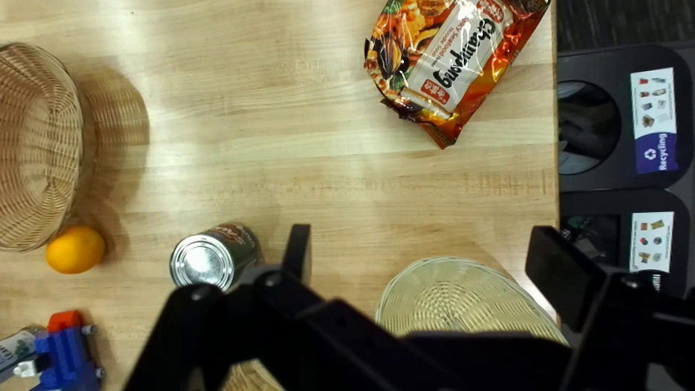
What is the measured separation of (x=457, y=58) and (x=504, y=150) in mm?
110

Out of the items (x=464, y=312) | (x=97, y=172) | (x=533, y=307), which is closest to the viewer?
(x=533, y=307)

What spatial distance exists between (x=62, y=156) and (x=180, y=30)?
8.19 inches

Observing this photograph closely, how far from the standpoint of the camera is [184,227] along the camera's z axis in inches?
18.57

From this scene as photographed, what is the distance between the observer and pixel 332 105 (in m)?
0.433

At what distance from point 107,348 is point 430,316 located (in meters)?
0.404

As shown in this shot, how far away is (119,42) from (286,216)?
277 mm

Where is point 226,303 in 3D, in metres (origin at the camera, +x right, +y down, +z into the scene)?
(-0.033, 0.029, 0.108)

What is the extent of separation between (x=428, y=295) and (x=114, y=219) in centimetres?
38.0

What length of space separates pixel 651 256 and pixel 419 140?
2.362ft

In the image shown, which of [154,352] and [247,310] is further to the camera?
[247,310]

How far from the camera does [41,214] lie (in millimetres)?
482

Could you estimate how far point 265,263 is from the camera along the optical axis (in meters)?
0.463

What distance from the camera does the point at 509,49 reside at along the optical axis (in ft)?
1.204

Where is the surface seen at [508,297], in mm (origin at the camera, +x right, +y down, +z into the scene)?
(155, 98, 385)

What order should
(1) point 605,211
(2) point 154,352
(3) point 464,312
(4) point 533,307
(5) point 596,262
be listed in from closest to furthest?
(2) point 154,352 → (4) point 533,307 → (3) point 464,312 → (1) point 605,211 → (5) point 596,262

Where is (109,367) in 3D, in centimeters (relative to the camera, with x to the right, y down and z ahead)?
(-30.2, 21.8, 50.6)

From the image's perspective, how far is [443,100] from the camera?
382 millimetres

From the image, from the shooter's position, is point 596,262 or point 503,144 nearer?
point 503,144

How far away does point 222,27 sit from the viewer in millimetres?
440

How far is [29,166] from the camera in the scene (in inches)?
19.05

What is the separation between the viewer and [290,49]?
432 millimetres

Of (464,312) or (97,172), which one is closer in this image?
(464,312)
